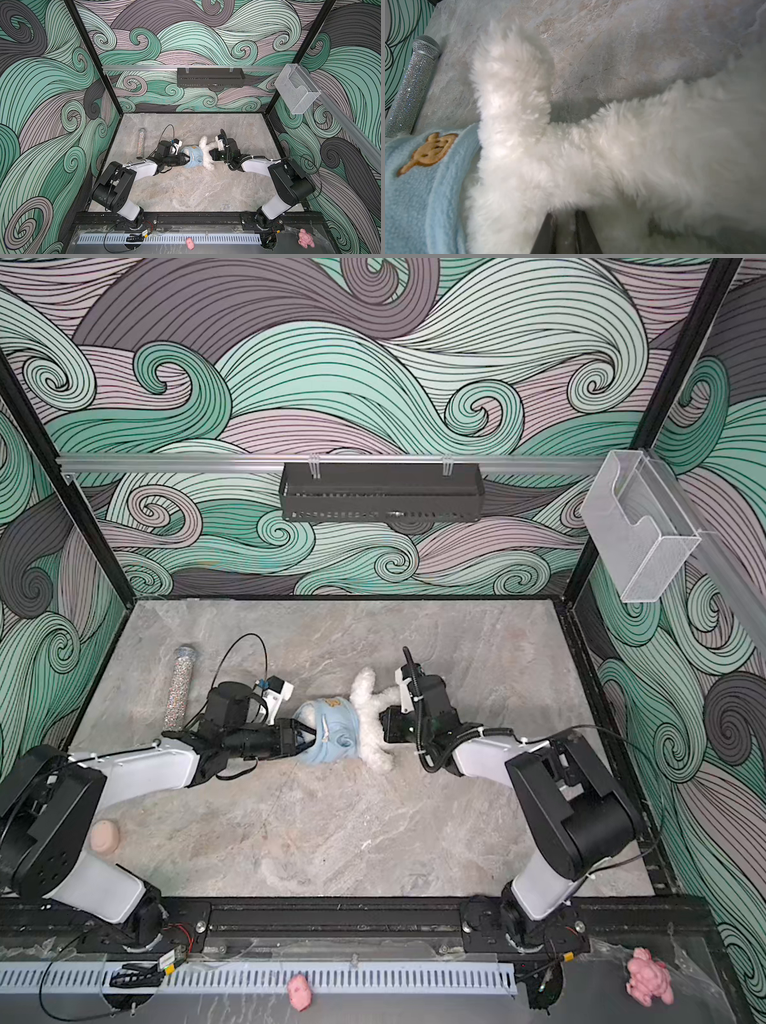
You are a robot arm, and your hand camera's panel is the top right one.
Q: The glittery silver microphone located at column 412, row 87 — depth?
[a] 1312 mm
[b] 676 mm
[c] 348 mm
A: c
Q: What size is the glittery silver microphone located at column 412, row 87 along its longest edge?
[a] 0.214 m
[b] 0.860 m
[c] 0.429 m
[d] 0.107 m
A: a
